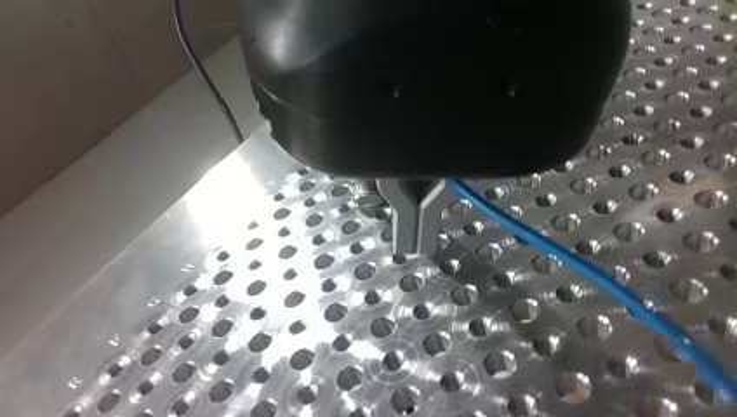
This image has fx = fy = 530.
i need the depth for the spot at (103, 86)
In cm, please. I'd say 234.2 cm.
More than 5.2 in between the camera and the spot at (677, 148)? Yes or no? Yes
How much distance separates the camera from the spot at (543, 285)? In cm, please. Estimated at 16.5 cm.
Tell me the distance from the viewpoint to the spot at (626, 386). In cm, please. Approximately 13.4 cm.
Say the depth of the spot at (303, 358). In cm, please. Somewhere near 17.3 cm.
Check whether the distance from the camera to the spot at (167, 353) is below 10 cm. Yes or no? No
